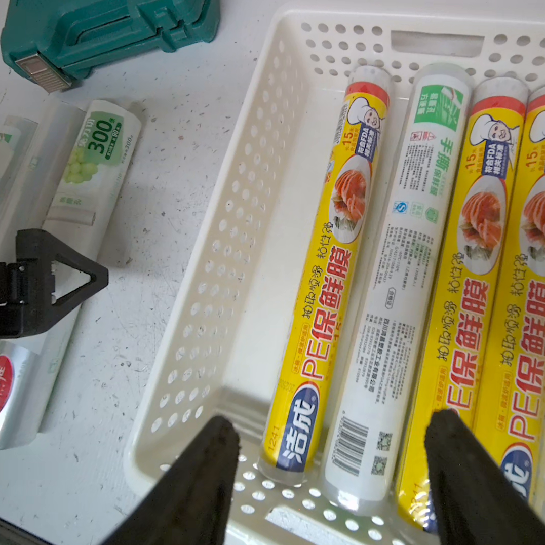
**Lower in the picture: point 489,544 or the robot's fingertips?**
Point 489,544.

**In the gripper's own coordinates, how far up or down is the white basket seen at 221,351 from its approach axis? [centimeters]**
11.3cm down.

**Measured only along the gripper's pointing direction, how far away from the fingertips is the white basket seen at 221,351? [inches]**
Approx. 6.1in.

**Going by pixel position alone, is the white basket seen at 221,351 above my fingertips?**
Yes.

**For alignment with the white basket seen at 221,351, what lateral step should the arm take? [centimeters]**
8.4cm left.

